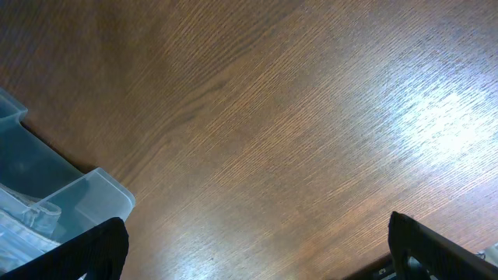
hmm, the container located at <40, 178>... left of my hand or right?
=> Left.
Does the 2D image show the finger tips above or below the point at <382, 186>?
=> Below.
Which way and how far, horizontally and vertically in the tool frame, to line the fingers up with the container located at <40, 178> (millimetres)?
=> Left 245mm and down 94mm.
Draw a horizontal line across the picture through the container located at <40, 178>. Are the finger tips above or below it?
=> Below.
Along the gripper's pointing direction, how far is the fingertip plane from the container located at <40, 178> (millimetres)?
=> 176mm.
